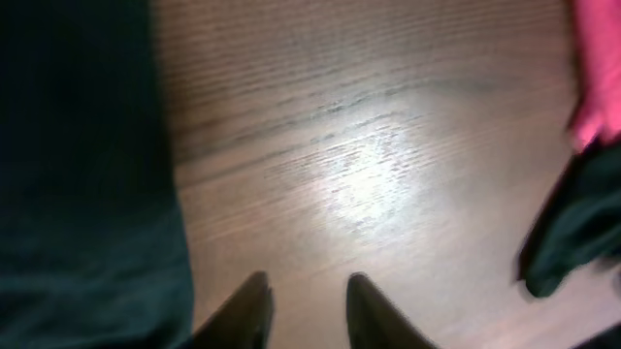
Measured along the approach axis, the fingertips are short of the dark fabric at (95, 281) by 0.020 m.
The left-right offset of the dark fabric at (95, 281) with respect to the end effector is 0.082 m left.
